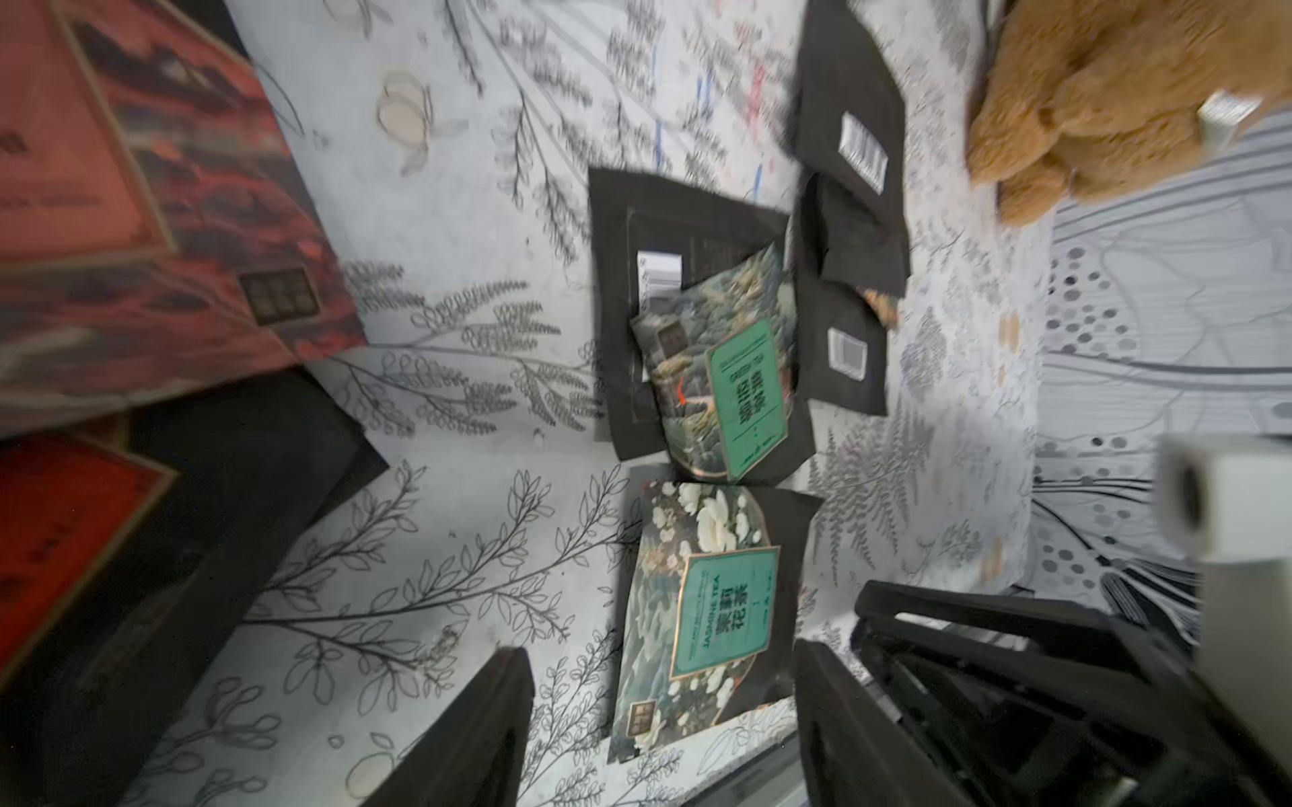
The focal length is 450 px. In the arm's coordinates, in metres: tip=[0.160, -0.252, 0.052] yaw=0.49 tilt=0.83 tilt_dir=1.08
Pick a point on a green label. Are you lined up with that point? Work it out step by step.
Green label: at (729, 584)
Where the gripper would land if lowered vertically: (550, 593)
Offset right in the picture ≈ 0.063 m
Offset up in the picture ≈ -0.012 m
Picture right, in the arm's axes = (cos(yaw), sin(yaw)) = (cos(0.49), sin(0.49)) = (0.882, 0.471)
Picture up, in the arm's axes = (-sin(yaw), cos(yaw)) = (-0.471, 0.882)
Move = offset right * picture right + offset up * picture up = 0.063 * (0.882, 0.471) + (-0.012) * (-0.471, 0.882) = (0.061, 0.019) m
Goal = tip + move = (0.160, -0.252) + (0.061, 0.019) = (0.221, -0.233) m
Length of the move = sqrt(0.061^2 + 0.019^2) = 0.064 m
Lined up (within 0.02 m)? 0.064 >= 0.02, so no
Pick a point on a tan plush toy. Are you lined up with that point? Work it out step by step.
Tan plush toy: at (1110, 71)
Where the gripper would land if lowered vertically: (550, 593)
Offset right in the picture ≈ 0.326 m
Offset up in the picture ≈ 0.229 m
Picture right, in the arm's axes = (cos(yaw), sin(yaw)) = (cos(0.49), sin(0.49)) = (0.882, 0.471)
Picture up, in the arm's axes = (-sin(yaw), cos(yaw)) = (-0.471, 0.882)
Move = offset right * picture right + offset up * picture up = 0.326 * (0.882, 0.471) + 0.229 * (-0.471, 0.882) = (0.180, 0.356) m
Goal = tip + move = (0.160, -0.252) + (0.180, 0.356) = (0.340, 0.104) m
Length of the move = sqrt(0.180^2 + 0.356^2) = 0.399 m
Lined up (within 0.02 m)? 0.399 >= 0.02, so no
